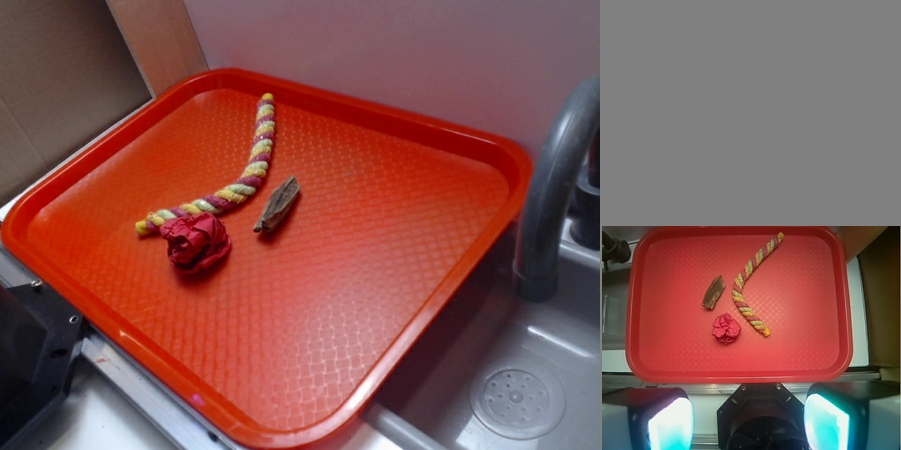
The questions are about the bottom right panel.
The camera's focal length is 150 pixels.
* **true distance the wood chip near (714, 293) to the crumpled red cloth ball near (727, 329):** 0.082m
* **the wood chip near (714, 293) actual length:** 0.065m
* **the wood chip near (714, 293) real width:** 0.026m
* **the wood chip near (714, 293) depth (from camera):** 0.279m
